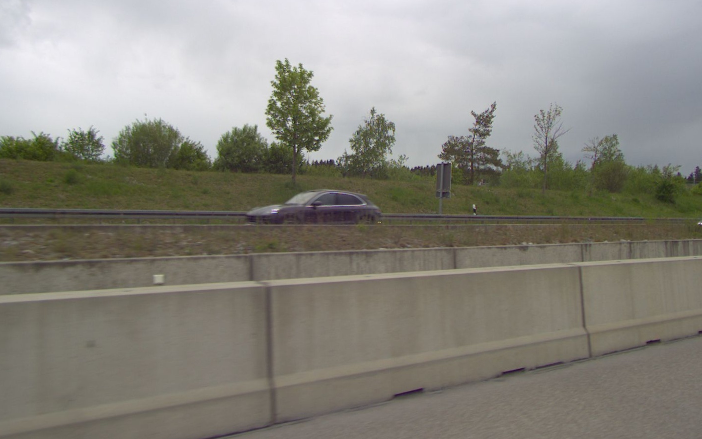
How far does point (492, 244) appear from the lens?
9044 millimetres

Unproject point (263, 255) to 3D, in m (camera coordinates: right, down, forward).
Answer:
(-1.11, 0.43, 6.10)

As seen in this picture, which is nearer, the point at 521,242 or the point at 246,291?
the point at 246,291

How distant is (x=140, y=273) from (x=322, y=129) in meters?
23.5

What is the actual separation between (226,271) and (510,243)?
5935mm

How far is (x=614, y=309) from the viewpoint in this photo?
5.45 m

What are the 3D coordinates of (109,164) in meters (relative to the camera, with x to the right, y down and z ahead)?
(-14.73, -3.22, 28.82)

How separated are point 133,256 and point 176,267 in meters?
0.63

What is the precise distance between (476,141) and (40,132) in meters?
37.9

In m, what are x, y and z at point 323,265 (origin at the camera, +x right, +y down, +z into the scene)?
(-0.38, 0.60, 6.54)

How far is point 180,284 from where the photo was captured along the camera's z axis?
214 inches

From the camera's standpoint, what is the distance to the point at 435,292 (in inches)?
162

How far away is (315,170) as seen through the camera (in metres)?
37.4

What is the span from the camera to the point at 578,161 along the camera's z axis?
188 feet

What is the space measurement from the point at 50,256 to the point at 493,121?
46.4m

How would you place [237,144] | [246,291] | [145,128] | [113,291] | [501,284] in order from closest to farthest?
[501,284], [113,291], [246,291], [145,128], [237,144]

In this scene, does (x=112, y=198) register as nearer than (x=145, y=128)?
Yes

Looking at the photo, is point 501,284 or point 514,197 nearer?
point 501,284

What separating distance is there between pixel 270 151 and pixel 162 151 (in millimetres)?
7466

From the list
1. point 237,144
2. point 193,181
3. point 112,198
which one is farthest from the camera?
point 237,144

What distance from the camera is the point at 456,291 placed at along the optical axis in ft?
14.1

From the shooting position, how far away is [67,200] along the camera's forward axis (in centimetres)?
2085

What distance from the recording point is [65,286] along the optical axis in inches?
190
